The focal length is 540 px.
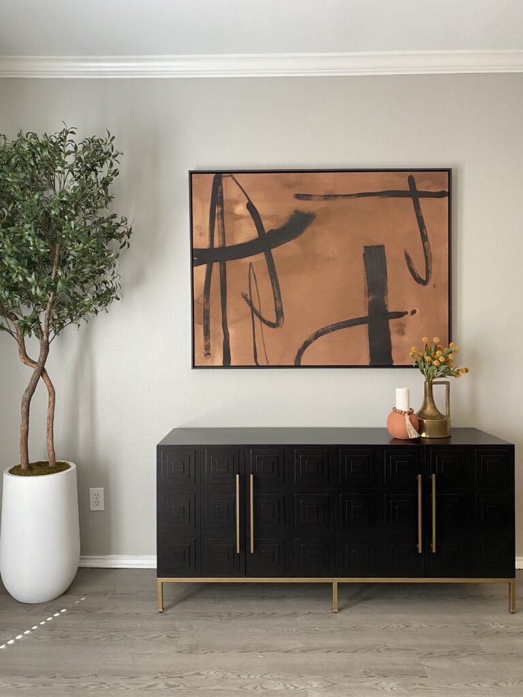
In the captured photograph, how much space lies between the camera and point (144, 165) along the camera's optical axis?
2762 mm

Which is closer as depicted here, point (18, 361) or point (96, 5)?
point (96, 5)

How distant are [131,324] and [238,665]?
5.33 ft

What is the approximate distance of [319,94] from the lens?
2.73 m

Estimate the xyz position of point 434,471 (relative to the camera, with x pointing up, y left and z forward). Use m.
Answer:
(-0.53, -0.75, 2.35)

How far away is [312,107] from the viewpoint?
2732mm

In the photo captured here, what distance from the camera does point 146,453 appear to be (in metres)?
2.82

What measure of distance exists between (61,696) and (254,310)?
177cm

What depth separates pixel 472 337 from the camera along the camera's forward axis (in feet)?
9.04

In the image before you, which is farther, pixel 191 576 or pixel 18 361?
pixel 18 361

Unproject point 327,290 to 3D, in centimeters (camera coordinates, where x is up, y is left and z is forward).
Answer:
(29, -33, 273)

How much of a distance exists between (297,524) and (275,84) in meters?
2.14

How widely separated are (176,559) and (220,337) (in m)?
1.06

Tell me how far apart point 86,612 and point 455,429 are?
1.93 m

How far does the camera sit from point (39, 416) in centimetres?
282

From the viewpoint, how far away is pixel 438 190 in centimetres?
270

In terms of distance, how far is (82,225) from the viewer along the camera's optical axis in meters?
2.48

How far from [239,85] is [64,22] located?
33.1 inches

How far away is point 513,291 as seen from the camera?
9.00 ft

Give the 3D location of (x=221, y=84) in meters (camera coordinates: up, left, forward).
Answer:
(1.34, 0.20, 2.74)
